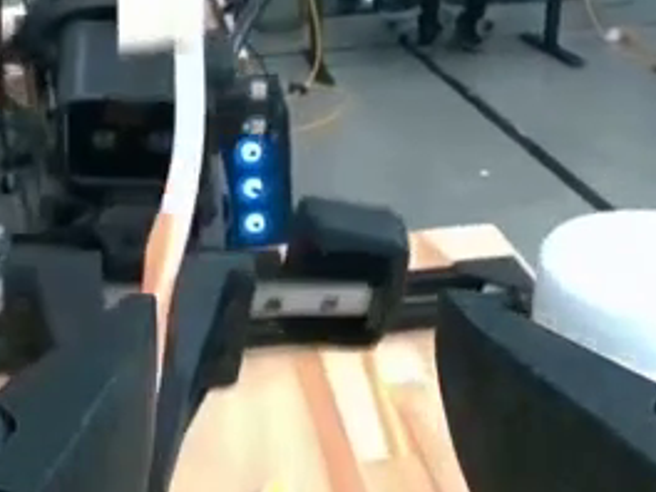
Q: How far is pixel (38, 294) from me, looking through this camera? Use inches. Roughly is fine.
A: roughly 9 in
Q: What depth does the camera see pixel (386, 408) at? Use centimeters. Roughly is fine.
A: roughly 63 cm
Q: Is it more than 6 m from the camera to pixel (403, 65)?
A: no
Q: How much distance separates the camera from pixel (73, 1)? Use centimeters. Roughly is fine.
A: roughly 26 cm
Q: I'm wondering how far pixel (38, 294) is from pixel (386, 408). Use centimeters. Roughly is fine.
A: roughly 43 cm
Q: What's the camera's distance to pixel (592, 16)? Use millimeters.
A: roughly 4854 mm
